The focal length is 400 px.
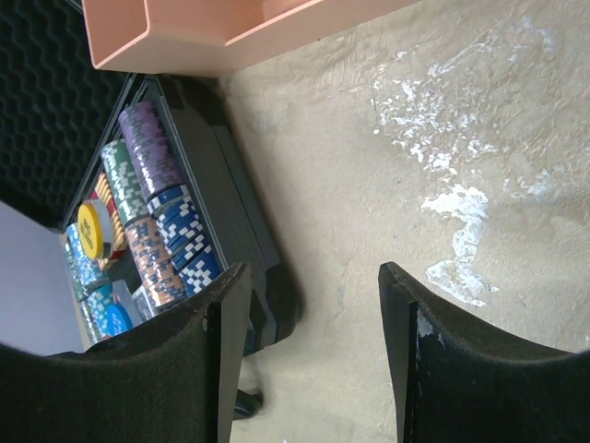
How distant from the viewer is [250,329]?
248mm

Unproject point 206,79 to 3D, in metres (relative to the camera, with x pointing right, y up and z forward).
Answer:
(-0.067, 0.108, 0.310)

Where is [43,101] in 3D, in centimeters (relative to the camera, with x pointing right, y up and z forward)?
(-23.0, 11.0, 38.0)

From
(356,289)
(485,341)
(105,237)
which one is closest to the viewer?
(485,341)

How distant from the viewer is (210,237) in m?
0.264

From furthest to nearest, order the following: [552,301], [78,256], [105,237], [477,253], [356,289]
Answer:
[78,256]
[105,237]
[356,289]
[477,253]
[552,301]

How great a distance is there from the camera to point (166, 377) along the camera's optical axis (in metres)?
0.068

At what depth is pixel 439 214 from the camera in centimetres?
20.1

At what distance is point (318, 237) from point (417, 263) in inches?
2.91

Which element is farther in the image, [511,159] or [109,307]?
[109,307]

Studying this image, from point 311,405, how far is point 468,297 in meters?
0.165

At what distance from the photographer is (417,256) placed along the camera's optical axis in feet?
0.702

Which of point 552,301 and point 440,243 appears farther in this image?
point 440,243

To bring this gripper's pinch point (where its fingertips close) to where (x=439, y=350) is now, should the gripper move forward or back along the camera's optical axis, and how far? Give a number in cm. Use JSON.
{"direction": "back", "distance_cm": 7.4}

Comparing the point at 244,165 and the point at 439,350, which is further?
the point at 244,165

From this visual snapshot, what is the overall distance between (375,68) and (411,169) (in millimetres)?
58

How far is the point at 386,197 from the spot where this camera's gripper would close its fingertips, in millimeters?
91

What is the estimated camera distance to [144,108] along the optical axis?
0.290 metres

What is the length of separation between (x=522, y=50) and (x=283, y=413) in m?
0.303

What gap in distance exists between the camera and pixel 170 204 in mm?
278

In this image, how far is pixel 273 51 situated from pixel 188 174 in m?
0.097

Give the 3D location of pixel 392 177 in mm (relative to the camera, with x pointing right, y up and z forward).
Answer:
(54, 24, 218)

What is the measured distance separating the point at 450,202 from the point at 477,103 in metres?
0.048

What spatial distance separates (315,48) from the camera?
0.243 metres

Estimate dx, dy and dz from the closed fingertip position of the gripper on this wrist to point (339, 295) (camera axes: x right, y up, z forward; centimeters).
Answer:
(2.2, -3.1, 11.2)

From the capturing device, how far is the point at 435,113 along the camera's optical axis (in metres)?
0.194

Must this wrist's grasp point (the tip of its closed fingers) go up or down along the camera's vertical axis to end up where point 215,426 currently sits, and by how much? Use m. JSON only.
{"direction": "down", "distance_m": 0.033}
